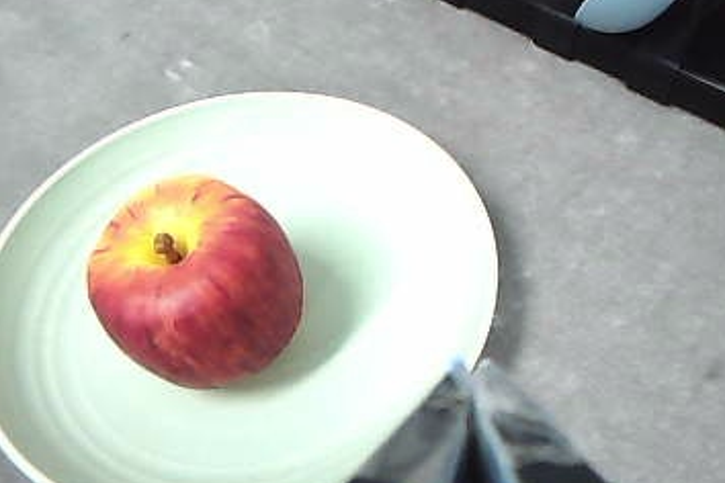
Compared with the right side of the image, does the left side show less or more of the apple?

more

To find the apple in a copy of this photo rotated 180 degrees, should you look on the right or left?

right

